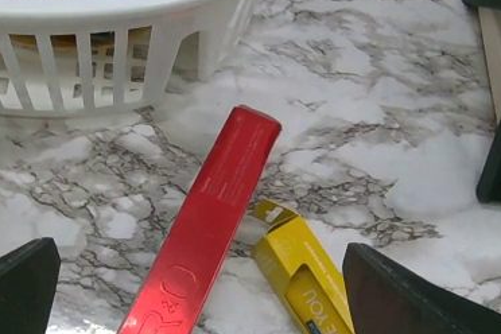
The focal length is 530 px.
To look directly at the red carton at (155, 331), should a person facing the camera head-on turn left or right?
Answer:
Right.
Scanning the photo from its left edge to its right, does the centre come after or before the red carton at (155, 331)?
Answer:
After.
